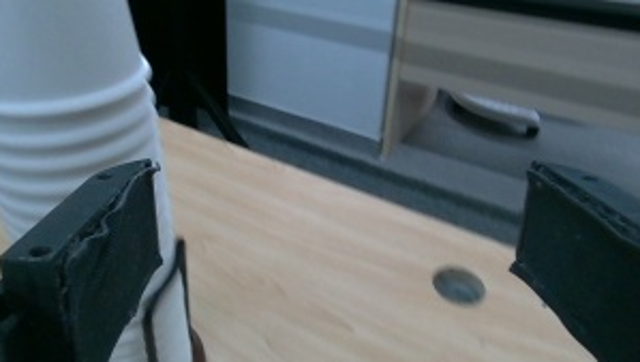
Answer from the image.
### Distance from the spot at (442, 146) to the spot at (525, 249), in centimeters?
189.1 cm

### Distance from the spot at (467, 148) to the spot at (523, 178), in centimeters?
25.8 cm

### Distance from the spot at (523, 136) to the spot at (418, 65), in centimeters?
73.2 cm

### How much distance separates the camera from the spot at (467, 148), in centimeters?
192.5 cm

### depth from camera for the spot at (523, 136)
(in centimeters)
202.3 cm

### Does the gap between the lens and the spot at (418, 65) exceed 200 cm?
no

